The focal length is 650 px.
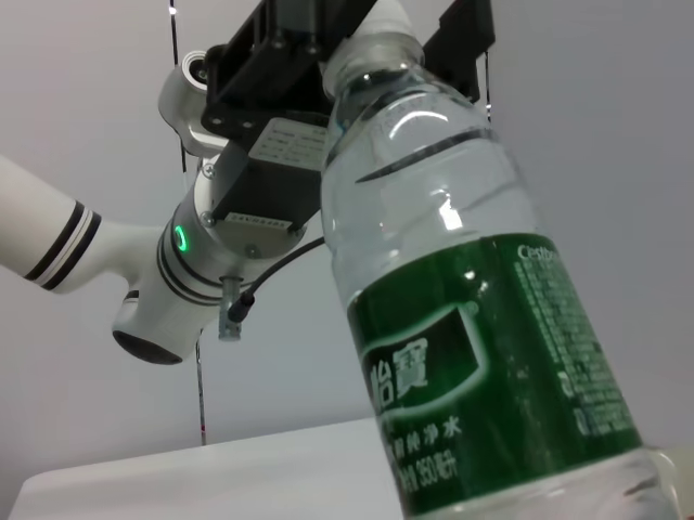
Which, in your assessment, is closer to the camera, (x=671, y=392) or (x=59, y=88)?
(x=671, y=392)

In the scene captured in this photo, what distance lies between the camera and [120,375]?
772mm

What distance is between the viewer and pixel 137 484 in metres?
0.657

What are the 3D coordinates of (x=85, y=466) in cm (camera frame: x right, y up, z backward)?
(-29.5, -22.5, -72.5)

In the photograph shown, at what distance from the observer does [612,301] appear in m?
0.711

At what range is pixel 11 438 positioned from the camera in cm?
73.2

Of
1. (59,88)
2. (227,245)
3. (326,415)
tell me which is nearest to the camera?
(227,245)

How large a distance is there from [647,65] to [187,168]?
0.510 metres

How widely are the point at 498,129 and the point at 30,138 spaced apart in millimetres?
571

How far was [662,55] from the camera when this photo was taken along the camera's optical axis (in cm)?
62.2

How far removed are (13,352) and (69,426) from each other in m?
0.104

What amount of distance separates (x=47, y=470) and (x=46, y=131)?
1.244 ft

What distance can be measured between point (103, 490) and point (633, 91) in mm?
655

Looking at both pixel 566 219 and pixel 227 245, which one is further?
pixel 566 219

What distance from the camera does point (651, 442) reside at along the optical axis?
679 mm

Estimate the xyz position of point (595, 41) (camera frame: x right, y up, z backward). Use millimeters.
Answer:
(255, 233, -702)

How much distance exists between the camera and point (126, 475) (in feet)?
2.261

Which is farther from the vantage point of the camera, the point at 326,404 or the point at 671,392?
the point at 326,404

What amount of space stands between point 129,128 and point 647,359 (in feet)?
2.035

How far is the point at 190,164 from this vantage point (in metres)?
0.788

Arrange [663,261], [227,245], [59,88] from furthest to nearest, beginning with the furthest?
1. [59,88]
2. [663,261]
3. [227,245]

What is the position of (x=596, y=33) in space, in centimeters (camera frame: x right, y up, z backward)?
(25.5, 24.1, -69.9)

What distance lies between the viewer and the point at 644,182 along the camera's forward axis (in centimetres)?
65.6
